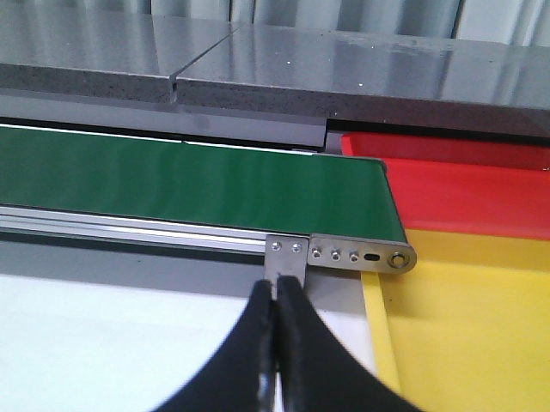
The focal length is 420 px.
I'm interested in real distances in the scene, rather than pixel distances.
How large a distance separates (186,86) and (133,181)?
26.0 centimetres

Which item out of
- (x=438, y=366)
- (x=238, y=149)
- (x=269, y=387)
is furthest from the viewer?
(x=238, y=149)

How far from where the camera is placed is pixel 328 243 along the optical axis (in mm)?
319

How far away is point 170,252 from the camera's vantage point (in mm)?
404

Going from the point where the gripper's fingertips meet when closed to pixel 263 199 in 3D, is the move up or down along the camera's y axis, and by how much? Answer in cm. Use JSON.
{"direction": "up", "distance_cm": 2.9}

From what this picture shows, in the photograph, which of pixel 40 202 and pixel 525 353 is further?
pixel 40 202

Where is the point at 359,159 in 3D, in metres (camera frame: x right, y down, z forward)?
(0.093, -0.039, 0.450)

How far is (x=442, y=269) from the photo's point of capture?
15.70 inches

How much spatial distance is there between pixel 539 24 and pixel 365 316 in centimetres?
111.7

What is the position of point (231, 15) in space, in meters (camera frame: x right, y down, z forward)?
(-0.111, -0.494, 1.168)

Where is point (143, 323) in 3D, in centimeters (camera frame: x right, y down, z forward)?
(-9.9, 9.8, 32.8)

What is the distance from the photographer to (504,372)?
30.1cm

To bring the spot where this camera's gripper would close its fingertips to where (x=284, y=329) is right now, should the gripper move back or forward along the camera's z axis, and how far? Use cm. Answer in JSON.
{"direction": "back", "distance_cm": 2.9}

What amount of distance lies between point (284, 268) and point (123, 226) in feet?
0.43

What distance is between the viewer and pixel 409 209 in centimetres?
50.0

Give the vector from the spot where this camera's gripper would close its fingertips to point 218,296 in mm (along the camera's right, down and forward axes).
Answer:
(-48, 53, 240)

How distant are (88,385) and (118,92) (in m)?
0.44

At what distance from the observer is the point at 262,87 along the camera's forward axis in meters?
0.59

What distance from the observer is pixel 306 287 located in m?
0.37

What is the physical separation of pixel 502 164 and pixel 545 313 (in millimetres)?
317

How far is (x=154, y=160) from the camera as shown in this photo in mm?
418

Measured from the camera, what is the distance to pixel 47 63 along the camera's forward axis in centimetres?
61.2

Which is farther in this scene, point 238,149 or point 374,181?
point 238,149

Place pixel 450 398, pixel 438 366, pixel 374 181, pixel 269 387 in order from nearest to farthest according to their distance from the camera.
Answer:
pixel 269 387
pixel 450 398
pixel 438 366
pixel 374 181

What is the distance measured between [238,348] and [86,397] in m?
0.24

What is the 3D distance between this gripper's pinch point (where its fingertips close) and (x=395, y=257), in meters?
0.22

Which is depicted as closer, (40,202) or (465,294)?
(40,202)
